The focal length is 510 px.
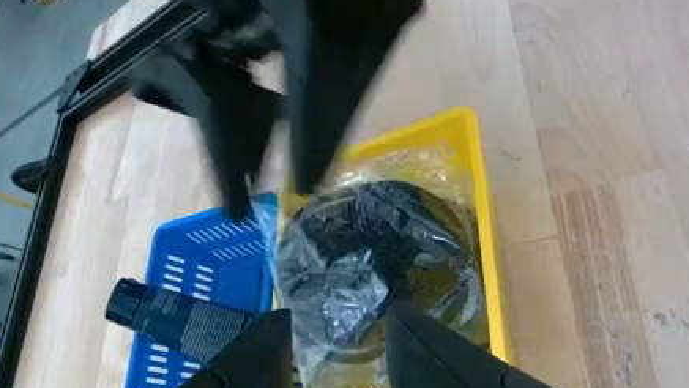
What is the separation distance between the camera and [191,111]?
8.67 inches

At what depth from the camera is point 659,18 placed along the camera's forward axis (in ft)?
0.896

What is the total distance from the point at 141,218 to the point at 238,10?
31.4cm

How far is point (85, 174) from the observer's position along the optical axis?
0.571 m

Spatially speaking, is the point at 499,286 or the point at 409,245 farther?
the point at 409,245

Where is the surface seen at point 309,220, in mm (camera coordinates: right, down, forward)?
(-17, 13, 247)

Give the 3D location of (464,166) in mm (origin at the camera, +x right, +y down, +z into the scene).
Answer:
(57, -13, 258)

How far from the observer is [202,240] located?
13.64 inches

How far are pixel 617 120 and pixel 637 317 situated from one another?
9.6 cm

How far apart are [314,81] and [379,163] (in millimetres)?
98

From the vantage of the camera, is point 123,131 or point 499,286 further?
point 123,131

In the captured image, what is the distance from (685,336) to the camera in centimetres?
21.2

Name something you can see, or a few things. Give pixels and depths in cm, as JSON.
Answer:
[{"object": "dark mini bottle", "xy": [161, 313], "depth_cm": 29.5}]

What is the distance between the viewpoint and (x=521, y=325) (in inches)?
9.69

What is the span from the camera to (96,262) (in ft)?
1.581

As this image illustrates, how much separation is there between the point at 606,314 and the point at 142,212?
391 millimetres

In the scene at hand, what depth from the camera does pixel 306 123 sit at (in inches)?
6.64

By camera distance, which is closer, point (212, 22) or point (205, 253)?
point (212, 22)
